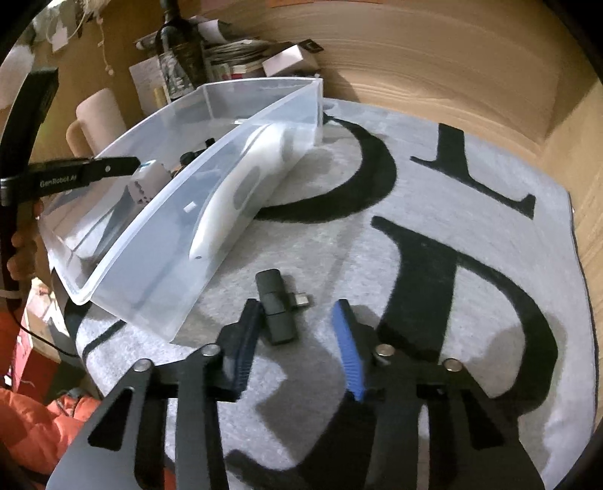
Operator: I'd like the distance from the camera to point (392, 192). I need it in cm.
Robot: 18.5 cm
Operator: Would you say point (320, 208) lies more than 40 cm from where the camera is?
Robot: no
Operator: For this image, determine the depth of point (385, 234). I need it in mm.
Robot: 158 mm
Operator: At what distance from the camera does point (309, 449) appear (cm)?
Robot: 8.1 cm
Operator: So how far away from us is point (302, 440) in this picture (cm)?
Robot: 8.4 cm
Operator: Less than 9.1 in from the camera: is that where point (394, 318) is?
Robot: yes
